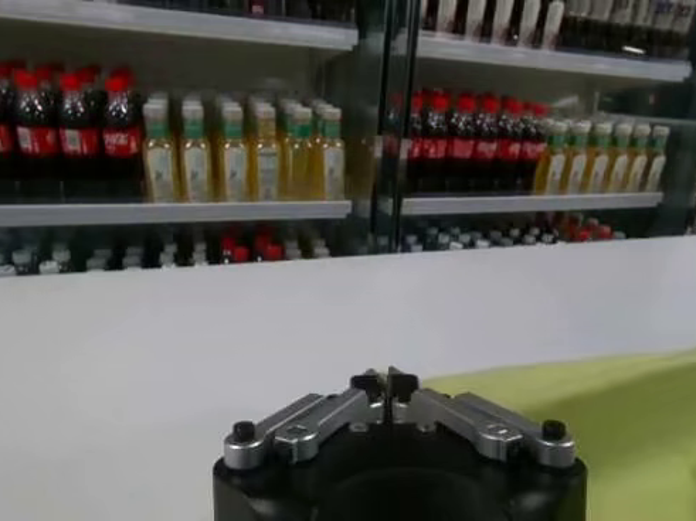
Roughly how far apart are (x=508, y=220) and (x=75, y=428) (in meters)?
1.417

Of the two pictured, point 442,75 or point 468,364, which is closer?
point 468,364

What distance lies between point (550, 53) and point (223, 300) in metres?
1.061

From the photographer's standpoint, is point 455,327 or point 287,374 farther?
point 455,327

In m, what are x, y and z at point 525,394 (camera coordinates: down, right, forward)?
(0.093, 0.123, 0.321)

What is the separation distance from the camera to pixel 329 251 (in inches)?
48.52

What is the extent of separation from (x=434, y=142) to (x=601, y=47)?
1.780ft

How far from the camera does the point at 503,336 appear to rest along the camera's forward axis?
1.366ft

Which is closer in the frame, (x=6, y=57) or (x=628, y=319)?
(x=628, y=319)

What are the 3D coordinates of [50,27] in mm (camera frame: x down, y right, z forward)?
(-514, -657, 1040)

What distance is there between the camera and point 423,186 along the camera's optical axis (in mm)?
1154

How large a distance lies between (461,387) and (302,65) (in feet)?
3.614

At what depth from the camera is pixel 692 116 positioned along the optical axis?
130.2 cm

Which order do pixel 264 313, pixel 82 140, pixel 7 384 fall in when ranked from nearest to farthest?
pixel 7 384
pixel 264 313
pixel 82 140

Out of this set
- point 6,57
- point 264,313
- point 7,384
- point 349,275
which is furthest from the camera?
point 6,57

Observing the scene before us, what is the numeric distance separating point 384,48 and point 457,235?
0.601 meters

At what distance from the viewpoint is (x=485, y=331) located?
420mm

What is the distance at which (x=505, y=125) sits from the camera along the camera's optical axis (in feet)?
3.837

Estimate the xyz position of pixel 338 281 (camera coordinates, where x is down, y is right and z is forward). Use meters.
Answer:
(0.022, -0.010, 0.497)

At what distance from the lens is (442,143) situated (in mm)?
1126

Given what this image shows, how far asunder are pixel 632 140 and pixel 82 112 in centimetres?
137.8

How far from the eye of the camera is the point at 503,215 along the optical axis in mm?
1497

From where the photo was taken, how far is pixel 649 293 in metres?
0.522
